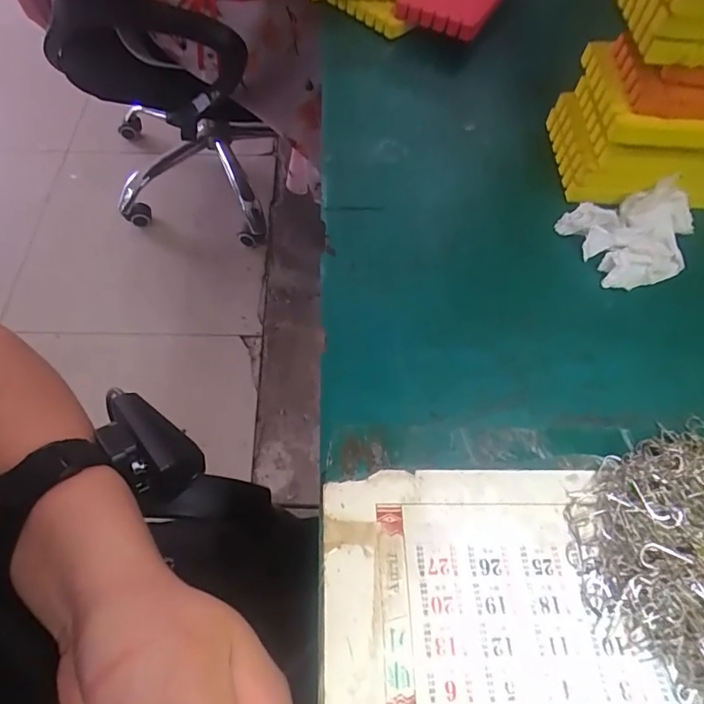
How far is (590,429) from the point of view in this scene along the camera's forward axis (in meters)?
0.254

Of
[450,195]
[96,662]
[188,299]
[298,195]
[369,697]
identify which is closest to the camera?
[96,662]

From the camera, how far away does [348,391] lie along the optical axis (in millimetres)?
253

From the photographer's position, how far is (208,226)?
1.281m

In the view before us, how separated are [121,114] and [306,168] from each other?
68.0cm

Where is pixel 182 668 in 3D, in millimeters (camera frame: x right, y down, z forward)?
(-61, 113, 175)

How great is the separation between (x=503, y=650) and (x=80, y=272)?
4.677 ft

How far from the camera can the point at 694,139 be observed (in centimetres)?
28.5

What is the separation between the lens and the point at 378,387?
257 millimetres

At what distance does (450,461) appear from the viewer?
240 millimetres

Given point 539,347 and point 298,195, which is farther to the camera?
point 298,195

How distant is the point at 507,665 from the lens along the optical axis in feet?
0.664

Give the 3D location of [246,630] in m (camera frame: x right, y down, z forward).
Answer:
(-0.043, 0.113, 0.199)

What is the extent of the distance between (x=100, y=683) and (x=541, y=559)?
18.1 centimetres

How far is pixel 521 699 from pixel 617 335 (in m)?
0.187

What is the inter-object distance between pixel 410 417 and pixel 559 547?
86 mm

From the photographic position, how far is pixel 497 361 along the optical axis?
0.272 meters

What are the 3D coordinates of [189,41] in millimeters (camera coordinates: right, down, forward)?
(-266, -508, 763)

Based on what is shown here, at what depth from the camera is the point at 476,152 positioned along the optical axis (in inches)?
14.73

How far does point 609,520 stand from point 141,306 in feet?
4.133

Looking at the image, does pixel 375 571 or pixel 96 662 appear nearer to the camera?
pixel 96 662

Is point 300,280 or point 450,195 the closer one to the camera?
point 450,195

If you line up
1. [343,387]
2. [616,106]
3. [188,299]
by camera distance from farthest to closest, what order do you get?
[188,299], [616,106], [343,387]
